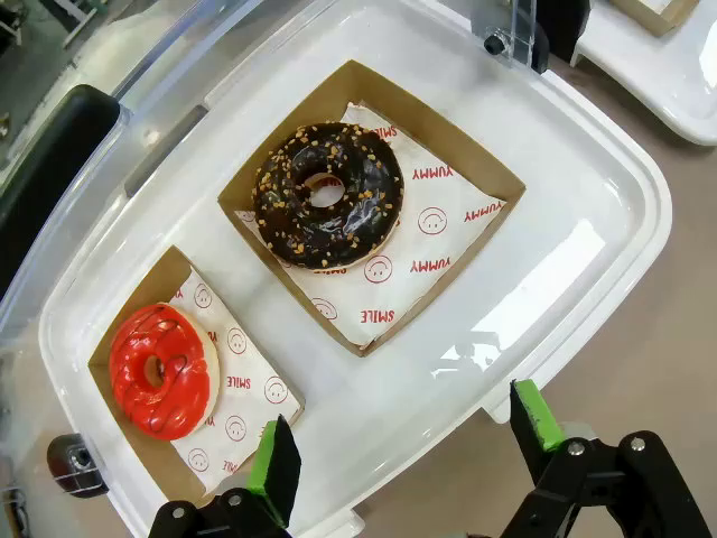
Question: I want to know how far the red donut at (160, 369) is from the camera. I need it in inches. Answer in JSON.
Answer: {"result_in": 10.1}

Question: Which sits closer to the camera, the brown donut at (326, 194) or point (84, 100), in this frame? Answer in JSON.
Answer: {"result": "point (84, 100)"}

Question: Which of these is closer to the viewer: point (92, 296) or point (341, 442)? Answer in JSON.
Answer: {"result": "point (341, 442)"}

